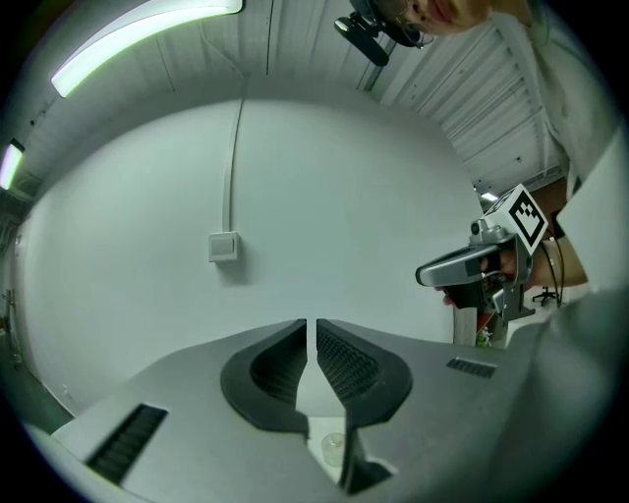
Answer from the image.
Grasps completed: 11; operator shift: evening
Is the switch plate seen at (223, 246) more distant from the camera than 40 inches? Nope
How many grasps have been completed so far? 11 grasps
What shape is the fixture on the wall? It is roughly square.
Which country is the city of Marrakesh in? Marrakesh is in Morocco.
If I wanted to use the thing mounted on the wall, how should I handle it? Press it gently with a fingertip.
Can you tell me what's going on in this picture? A wide fisheye view looks past a pair of dark gripper fingers toward a pale wall, with a person on the right holding a handheld device with a black-and-white marker on it.
